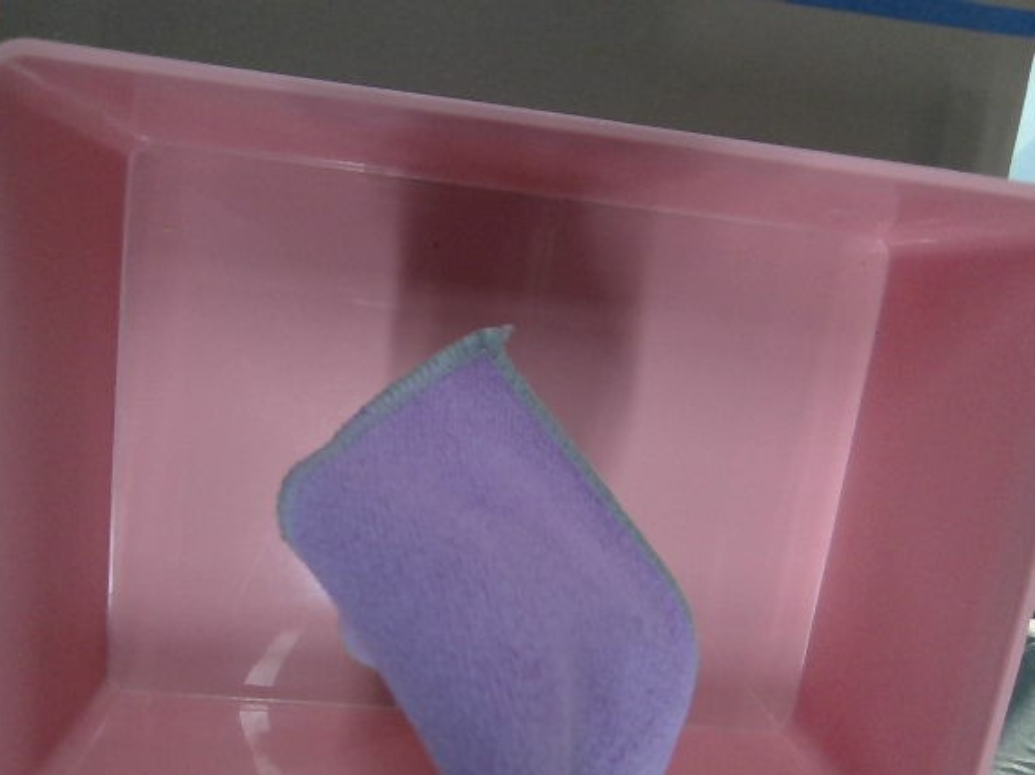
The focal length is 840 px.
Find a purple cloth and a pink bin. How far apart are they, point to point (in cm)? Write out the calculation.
Purple cloth: at (523, 625), depth ≈ 18.7 cm
Pink bin: at (778, 340), depth ≈ 34.4 cm
Gap in the image plane ≈ 14.2 cm
Depth gap = 34.4 - 18.7 = 15.7 cm
Total distance = sqrt(gap in the image plane^2 + depth gap^2) = sqrt(14.2^2 + 15.7^2) = 21.2 cm
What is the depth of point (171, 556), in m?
0.339
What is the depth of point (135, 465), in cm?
33.0
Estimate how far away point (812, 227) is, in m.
0.334
